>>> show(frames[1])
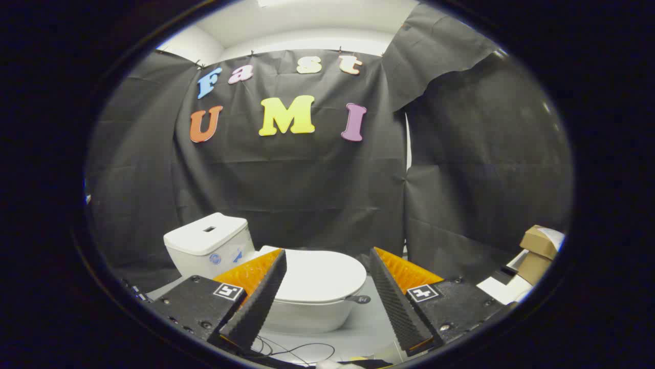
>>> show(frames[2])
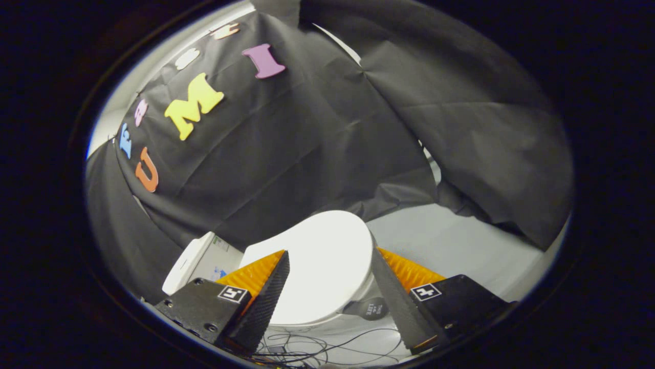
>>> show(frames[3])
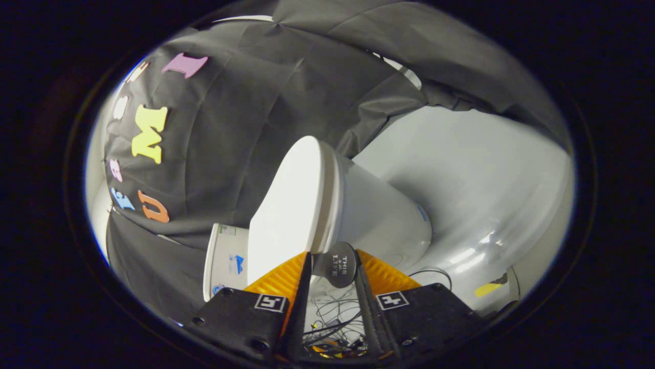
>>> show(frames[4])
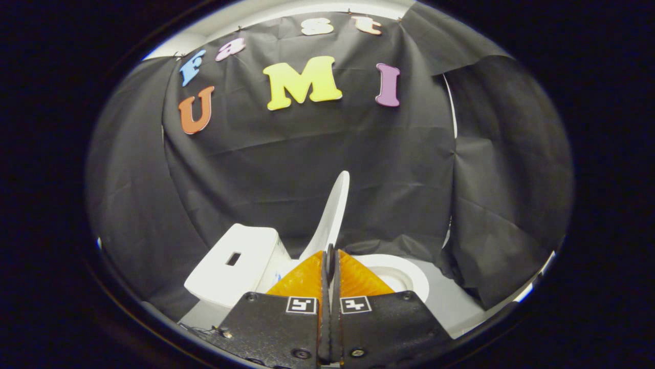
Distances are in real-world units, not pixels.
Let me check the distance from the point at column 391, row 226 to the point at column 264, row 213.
About 90.6 cm, straight-line.
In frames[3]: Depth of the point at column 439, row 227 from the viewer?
Its depth is about 44.1 cm.
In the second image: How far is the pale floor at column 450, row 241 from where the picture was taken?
I'd say 56.4 cm.
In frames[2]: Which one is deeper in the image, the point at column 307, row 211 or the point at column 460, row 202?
The point at column 307, row 211 is further away.
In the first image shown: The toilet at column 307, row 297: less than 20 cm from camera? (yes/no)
No.
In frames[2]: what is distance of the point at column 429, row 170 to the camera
It's roughly 88.4 cm from the lens.
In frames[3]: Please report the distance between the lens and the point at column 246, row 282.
About 37.6 cm from the camera.
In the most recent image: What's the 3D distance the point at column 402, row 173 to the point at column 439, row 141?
Somewhere around 34.0 cm.
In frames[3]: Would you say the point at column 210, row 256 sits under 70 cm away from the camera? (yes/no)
Yes.
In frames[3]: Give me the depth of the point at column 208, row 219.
Roughly 100.3 cm from the viewpoint.
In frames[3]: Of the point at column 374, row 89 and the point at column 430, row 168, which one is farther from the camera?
It would be the point at column 374, row 89.
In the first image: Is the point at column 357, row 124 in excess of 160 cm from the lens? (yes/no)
No.
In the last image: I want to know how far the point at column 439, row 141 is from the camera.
Looks like 79.2 cm.
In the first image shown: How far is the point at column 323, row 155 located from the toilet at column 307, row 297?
I'd say 95.9 cm.
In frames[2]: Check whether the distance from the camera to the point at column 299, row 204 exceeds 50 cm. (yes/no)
Yes.
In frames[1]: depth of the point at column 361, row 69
98.6 cm, roughly.
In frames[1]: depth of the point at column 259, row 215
114.6 cm, roughly.
